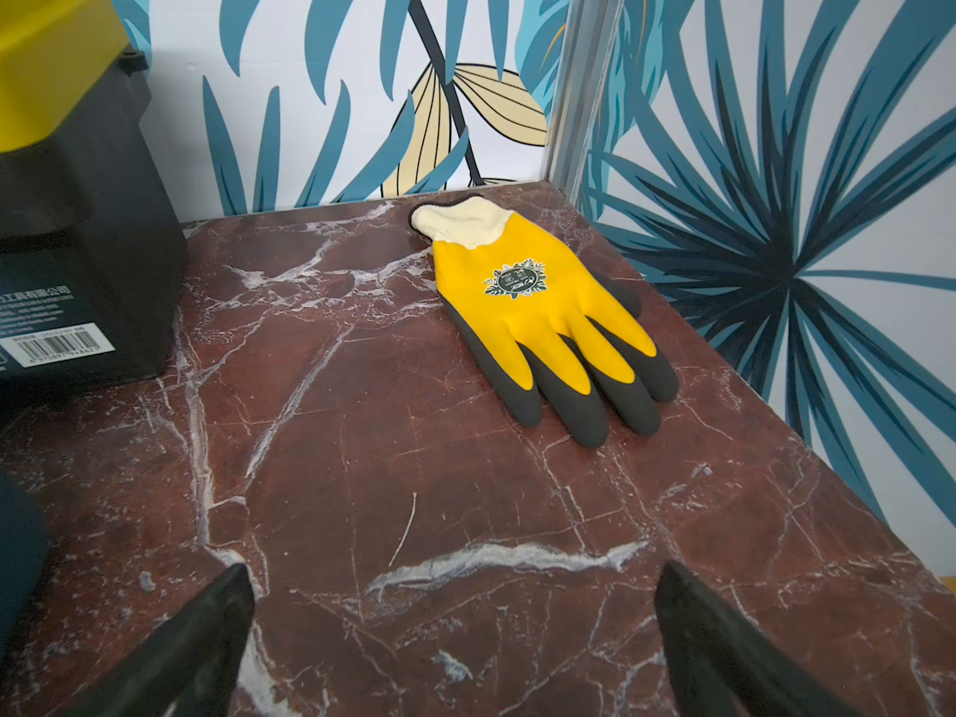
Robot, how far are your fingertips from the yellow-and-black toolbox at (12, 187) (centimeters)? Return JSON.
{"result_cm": 20.1}
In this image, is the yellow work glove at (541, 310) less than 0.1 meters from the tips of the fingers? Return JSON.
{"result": false}
